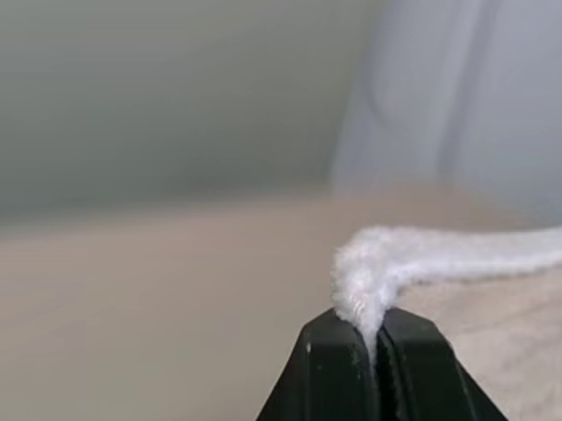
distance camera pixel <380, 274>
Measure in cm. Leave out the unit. 9.6
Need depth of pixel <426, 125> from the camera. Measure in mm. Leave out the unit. 972
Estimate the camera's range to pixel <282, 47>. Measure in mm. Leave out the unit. 898
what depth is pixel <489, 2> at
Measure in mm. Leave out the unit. 882
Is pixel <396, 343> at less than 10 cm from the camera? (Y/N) Y
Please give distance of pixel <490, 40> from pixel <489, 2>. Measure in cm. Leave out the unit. 5.1
